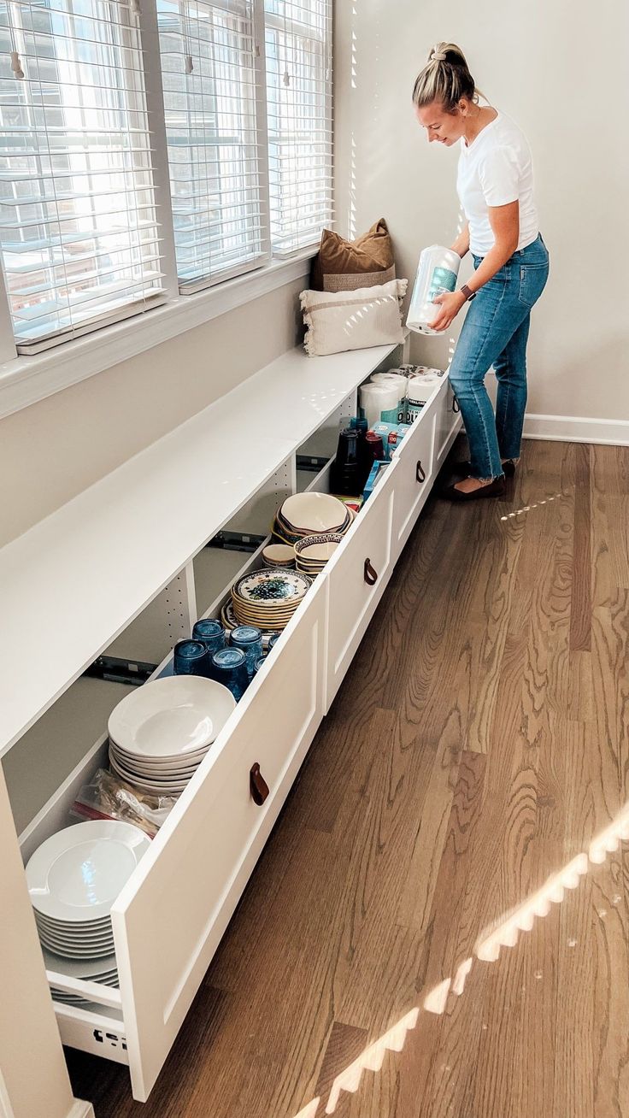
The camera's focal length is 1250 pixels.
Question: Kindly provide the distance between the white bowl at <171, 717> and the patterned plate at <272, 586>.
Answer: approx 0.61 m

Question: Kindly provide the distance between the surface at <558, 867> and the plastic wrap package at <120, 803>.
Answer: approx 1.09 m

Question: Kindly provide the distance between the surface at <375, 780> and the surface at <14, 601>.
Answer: approx 1.07 m

